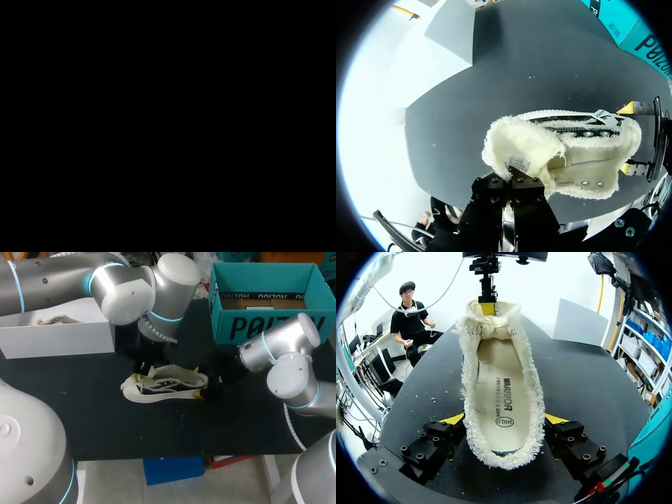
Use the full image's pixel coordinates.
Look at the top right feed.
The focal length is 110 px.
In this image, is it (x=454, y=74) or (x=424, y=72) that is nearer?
(x=424, y=72)

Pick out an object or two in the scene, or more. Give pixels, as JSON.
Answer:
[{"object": "fuzzy tongue", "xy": [520, 147]}]

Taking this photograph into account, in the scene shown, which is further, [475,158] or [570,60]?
[475,158]

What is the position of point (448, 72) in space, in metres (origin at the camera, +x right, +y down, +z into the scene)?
(-0.137, -0.132, 0.206)

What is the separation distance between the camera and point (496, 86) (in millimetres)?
197

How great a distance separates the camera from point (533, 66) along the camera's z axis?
174mm

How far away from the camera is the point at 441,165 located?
258 millimetres

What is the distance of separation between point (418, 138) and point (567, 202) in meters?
0.466

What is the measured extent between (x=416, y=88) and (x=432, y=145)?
0.568 feet

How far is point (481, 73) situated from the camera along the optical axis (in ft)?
0.675

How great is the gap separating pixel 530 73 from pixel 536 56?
0.040m

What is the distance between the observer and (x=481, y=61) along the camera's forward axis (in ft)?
0.672

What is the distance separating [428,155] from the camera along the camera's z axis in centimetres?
27.7

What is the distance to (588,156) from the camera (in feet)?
0.474

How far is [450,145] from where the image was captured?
24.0cm

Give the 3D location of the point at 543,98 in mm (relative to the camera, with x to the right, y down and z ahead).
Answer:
(61, -51, 173)

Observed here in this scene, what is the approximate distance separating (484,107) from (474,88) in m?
0.049

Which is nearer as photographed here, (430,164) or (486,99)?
(486,99)
